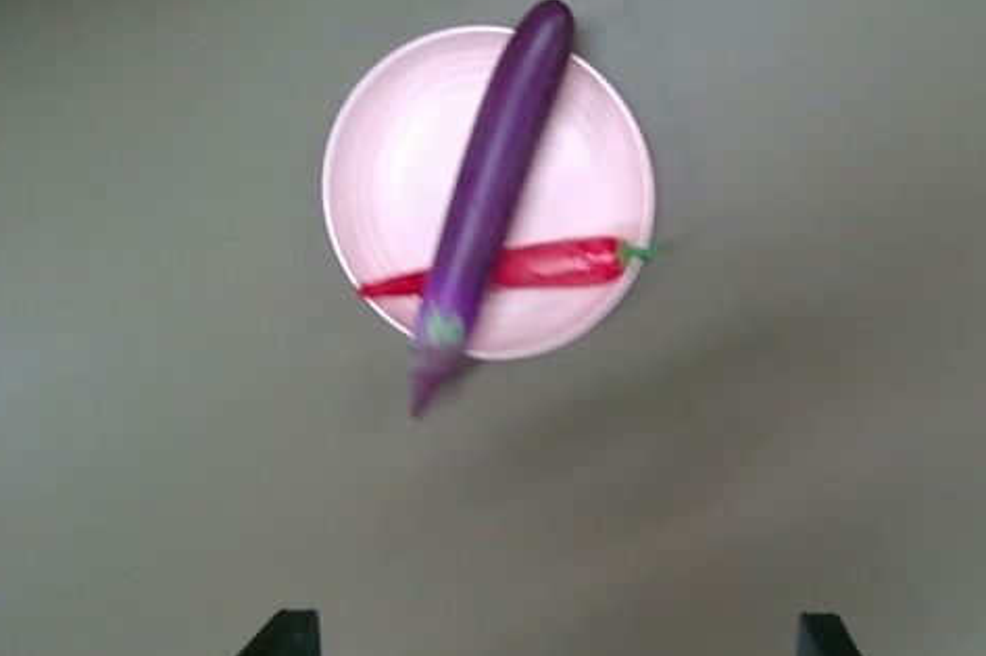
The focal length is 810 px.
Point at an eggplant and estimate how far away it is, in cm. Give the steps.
Location: (530, 67)
Edge pixels: (413, 410), (552, 0)
Size in pixels = √((552 − 413)² + (410 − 0)²) = 433 px
Actual size ≈ 26.7 cm
Distance from the camera = focal length × actual size ÷ size in pixels = 810 × 26.7 ÷ 433 = 49.9 cm
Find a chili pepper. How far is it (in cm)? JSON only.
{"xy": [595, 259], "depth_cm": 50.0}
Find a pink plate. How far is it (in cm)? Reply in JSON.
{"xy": [405, 119], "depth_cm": 48.8}
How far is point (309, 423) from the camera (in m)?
0.53
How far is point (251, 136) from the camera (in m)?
0.50
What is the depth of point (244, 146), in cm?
49.8
